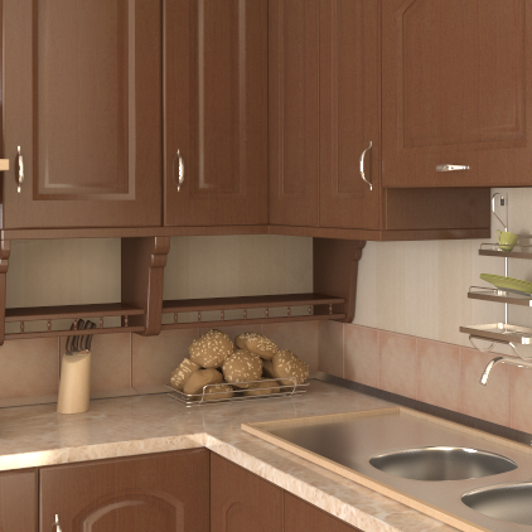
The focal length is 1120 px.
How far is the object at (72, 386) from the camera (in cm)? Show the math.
Edges: (75, 352), (72, 413)
Real size ≈ 16.2 cm
Size in the image = √((75 − 72)² + (413 − 352)²) = 61 px
Depth = focal length × real size ÷ size in the image = 1120 × 16.2 ÷ 61 = 297.4 cm
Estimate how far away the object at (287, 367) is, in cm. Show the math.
Edges: (270, 368), (308, 368)
Real size ≈ 10.7 cm
Size in the image = 308 − 270 = 38 px
Depth = focal length × real size ÷ size in the image = 1120 × 10.7 ÷ 38 = 315.4 cm
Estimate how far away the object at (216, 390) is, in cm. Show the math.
Edges: (200, 395), (233, 391)
Real size ≈ 9.0 cm
Size in the image = √((233 − 200)² + (395 − 391)²) = 33 px
Depth = focal length × real size ÷ size in the image = 1120 × 9.0 ÷ 33 = 305.5 cm
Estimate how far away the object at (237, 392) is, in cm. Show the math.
Edges: (167, 394), (310, 385)
Real size ≈ 40.0 cm
Size in the image = √((310 − 167)² + (394 − 385)²) = 143 px
Depth = focal length × real size ÷ size in the image = 1120 × 40.0 ÷ 143 = 313.3 cm
